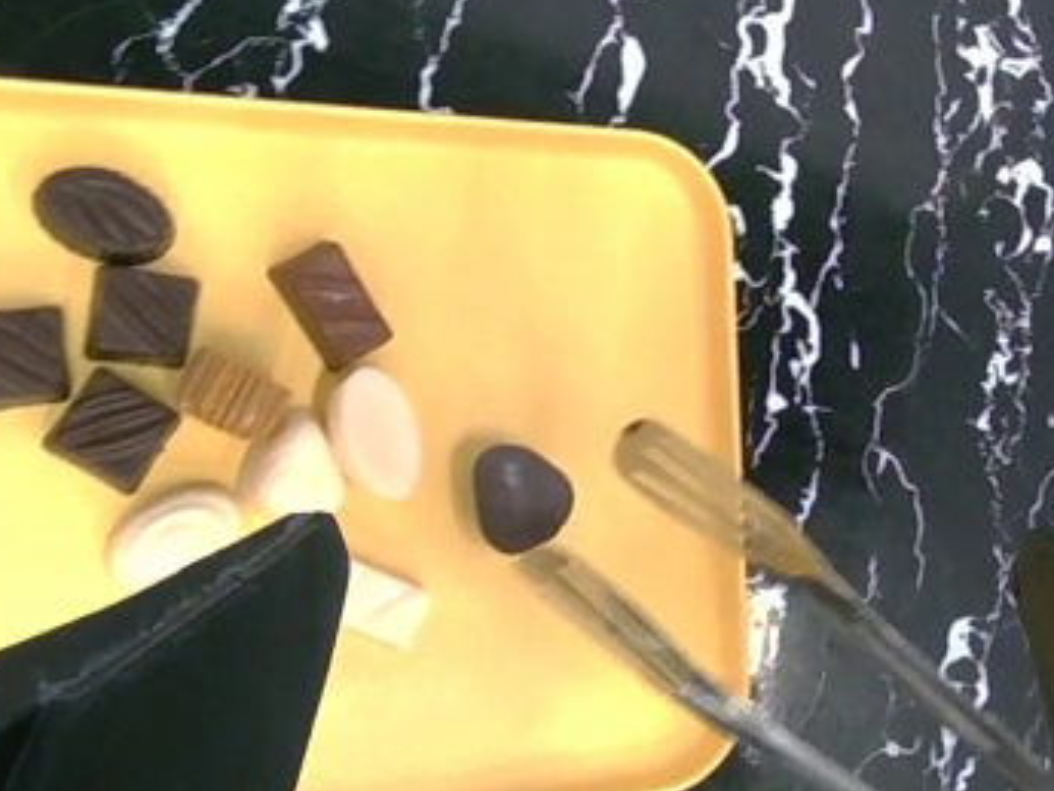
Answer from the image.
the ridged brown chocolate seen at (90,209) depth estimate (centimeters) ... 31.8
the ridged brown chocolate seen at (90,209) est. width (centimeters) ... 2.3
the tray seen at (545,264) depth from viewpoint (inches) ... 15.4
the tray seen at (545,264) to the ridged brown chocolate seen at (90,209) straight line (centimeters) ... 13.5
